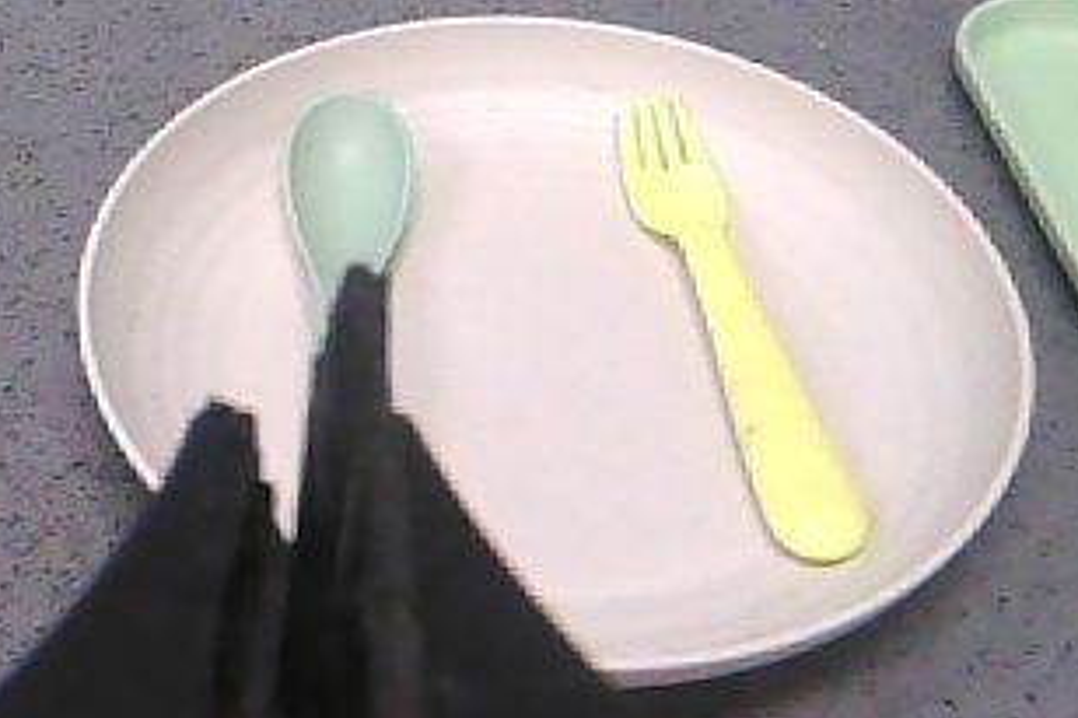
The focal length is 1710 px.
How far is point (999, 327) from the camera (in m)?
0.404
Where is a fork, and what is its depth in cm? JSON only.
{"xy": [813, 502], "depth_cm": 37.9}
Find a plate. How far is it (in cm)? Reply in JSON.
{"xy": [554, 376], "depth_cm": 42.6}
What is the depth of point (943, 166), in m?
0.498
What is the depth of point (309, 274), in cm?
44.4
